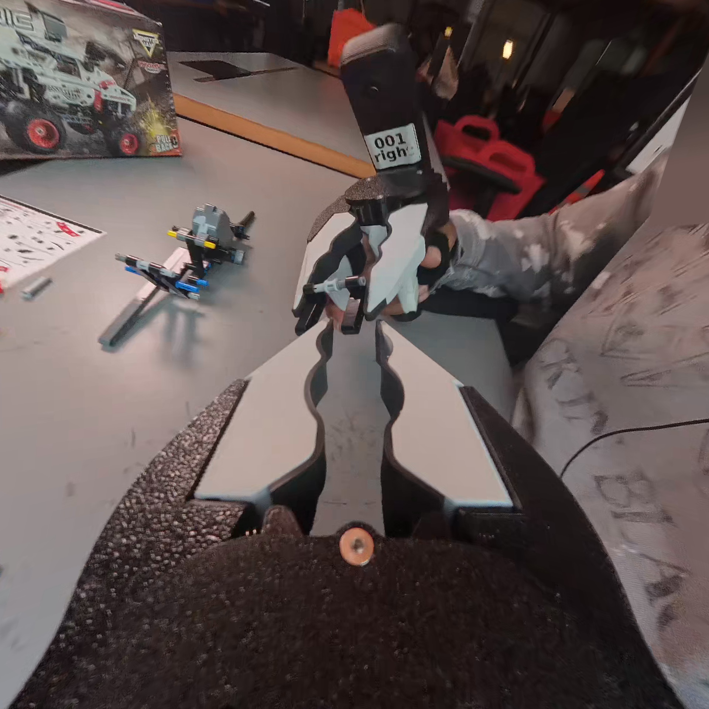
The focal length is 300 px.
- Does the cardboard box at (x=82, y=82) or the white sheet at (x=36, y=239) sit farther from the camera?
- The cardboard box
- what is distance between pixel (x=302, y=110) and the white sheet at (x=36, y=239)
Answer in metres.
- About 0.700 m
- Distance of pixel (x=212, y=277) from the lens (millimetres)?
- About 301 mm
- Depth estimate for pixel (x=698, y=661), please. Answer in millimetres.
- About 132 mm
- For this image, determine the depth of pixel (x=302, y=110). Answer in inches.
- About 29.0 in
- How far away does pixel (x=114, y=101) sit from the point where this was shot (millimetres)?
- About 368 mm
